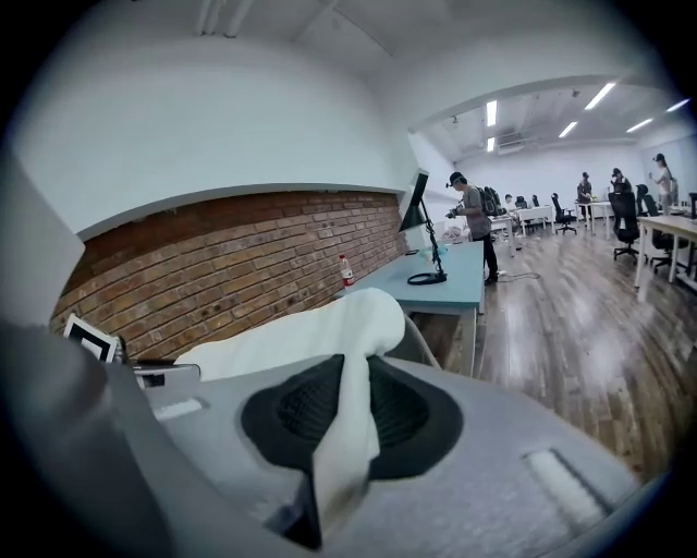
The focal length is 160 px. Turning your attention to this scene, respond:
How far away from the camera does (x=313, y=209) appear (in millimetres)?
963

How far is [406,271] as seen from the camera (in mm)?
1057

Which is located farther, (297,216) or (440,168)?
(440,168)

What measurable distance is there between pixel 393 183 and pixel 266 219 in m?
1.254

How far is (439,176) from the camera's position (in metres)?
2.986

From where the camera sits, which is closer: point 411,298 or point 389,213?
point 411,298

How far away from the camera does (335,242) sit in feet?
3.546

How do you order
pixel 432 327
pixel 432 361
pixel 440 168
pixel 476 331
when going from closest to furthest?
pixel 432 361 → pixel 476 331 → pixel 432 327 → pixel 440 168

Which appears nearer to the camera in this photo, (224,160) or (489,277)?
(224,160)

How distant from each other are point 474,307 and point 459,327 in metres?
1.142

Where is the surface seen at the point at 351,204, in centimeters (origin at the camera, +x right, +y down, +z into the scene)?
(-0.5, -54.0, 121.0)

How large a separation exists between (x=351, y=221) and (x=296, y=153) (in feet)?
1.965

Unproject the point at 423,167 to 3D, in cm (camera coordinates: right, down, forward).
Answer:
(78.5, -118.1, 154.3)

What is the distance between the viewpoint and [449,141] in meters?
3.291

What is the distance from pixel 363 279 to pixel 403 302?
511mm

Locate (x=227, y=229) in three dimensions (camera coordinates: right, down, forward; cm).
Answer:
(-56.5, -20.3, 62.6)

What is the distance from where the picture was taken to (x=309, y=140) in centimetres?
80.4

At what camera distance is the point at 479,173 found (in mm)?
3814

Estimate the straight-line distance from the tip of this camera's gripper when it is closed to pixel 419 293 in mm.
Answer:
668

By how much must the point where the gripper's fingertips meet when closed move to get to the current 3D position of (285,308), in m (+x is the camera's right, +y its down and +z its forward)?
(-0.338, 0.128, 0.708)

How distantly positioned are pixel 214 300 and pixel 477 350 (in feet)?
5.657

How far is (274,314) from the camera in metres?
0.772

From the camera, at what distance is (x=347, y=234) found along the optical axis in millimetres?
1166

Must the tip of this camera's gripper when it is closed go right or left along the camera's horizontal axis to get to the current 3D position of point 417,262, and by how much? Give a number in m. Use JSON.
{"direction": "right", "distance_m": 0.513}

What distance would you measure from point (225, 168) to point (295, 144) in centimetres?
41.6

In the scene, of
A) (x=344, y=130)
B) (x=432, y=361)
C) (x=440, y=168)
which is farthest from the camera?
(x=440, y=168)

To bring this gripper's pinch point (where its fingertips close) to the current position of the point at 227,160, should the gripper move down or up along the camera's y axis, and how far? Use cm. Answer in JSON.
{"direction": "up", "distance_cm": 53.0}
